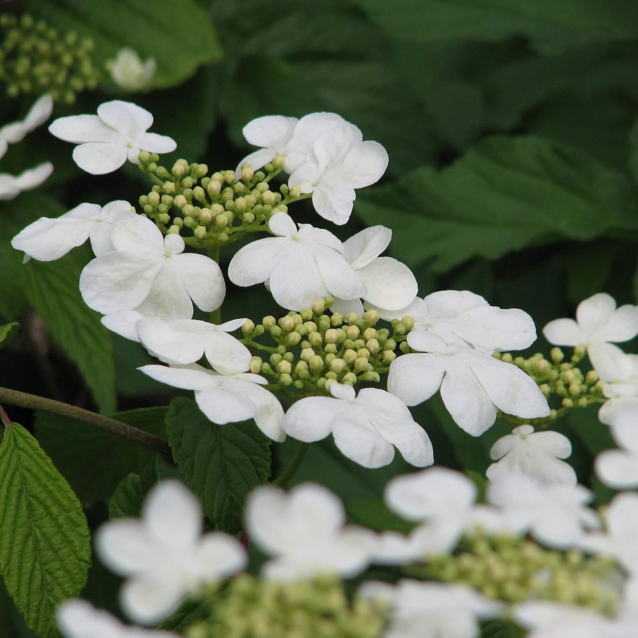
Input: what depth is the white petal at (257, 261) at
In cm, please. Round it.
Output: 27
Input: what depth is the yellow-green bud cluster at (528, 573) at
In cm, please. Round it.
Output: 20
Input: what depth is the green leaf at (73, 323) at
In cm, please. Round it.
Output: 33
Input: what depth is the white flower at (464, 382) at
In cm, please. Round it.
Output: 26
